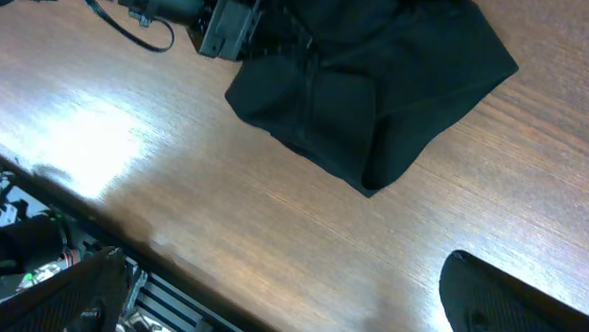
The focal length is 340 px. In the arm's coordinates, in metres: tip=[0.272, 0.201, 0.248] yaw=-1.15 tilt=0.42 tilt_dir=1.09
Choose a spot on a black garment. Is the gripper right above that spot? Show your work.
Black garment: pixel (406, 59)
Spot straight below the gripper: (352, 154)
Error right in the image: about 0.046 m
Error up in the image: about 0.088 m
Image right, in the arm's axes = (cos(yaw), sin(yaw)) = (cos(-1.15), sin(-1.15)) = (0.408, -0.913)
Image up, in the arm's axes = (-sin(yaw), cos(yaw)) = (0.913, 0.408)
Move = error right * image right + error up * image up = 0.046 * (0.408, -0.913) + 0.088 * (0.913, 0.408) = (0.099, -0.006) m
Goal = tip + move = (0.272, 0.201) + (0.099, -0.006) = (0.371, 0.195) m
Distance to move = sqrt(0.099^2 + (-0.006)^2) = 0.099 m
Lined up (within 0.02 m)? 0.099 >= 0.02, so no
